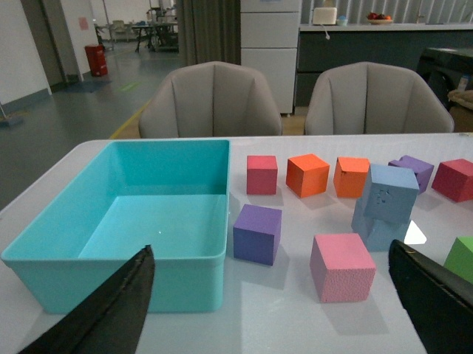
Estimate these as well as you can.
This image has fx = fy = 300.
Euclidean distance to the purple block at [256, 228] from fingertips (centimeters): 30.8
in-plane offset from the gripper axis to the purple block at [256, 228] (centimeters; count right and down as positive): (2.0, 19.0)
